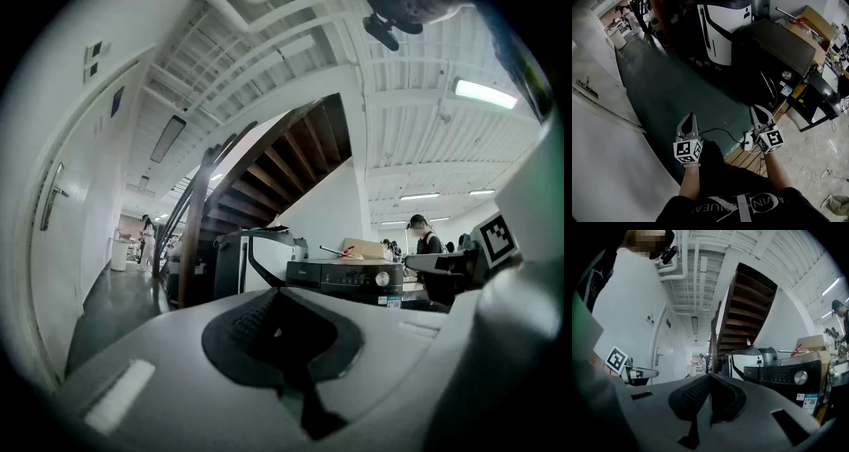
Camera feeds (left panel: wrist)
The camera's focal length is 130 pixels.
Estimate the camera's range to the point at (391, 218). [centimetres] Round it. 430 centimetres
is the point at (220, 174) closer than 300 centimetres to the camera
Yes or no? Yes
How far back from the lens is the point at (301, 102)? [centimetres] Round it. 113 centimetres
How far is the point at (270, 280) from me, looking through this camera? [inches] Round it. 38 inches
